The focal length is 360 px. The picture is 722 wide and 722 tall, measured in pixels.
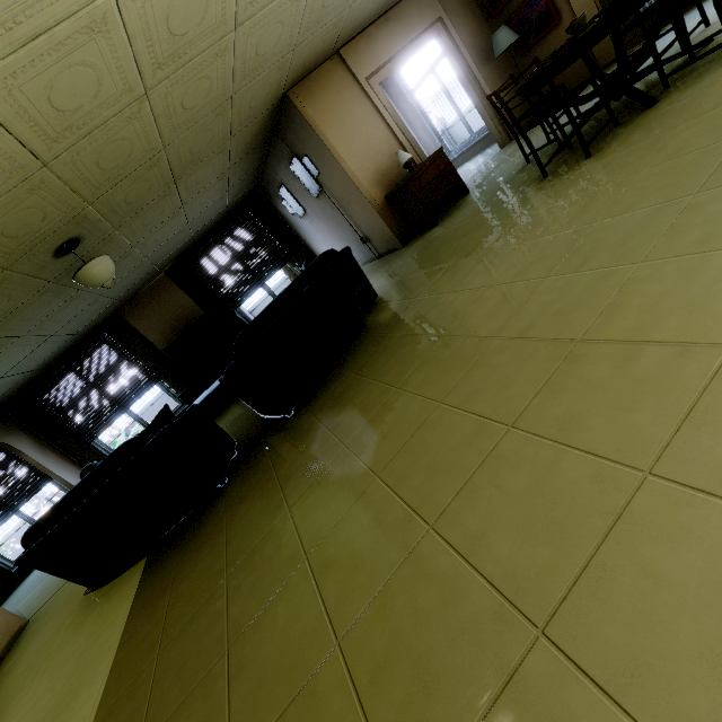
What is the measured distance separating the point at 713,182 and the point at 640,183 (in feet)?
1.72

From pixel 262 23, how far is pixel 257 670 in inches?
193

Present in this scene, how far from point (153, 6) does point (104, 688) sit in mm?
4274

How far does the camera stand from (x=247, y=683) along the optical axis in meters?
1.39

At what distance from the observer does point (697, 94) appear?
2.56 metres

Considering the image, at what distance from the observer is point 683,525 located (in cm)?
84

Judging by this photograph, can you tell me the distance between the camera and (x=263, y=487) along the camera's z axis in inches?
105

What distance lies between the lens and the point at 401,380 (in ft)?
7.93

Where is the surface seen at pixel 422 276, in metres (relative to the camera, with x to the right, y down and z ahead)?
(0.67, -0.92, 3.94)

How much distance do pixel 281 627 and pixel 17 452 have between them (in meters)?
8.39

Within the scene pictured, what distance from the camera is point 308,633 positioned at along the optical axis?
137cm

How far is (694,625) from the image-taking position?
2.35 ft

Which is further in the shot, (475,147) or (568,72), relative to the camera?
(475,147)

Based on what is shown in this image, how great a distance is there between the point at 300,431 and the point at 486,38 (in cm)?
750

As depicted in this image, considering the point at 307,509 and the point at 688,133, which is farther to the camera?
the point at 688,133

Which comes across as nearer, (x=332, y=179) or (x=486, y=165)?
(x=332, y=179)

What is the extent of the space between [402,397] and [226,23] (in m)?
3.50

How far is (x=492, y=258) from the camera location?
2920mm

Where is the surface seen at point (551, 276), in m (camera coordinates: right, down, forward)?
(1.10, -0.48, 2.08)

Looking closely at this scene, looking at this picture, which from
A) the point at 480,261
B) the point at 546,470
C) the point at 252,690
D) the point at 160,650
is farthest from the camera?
the point at 480,261

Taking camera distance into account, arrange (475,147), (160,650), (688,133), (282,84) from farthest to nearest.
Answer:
(475,147)
(282,84)
(688,133)
(160,650)

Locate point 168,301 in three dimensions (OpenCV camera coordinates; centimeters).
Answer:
(-442, -136, 830)

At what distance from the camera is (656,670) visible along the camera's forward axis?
2.32 ft
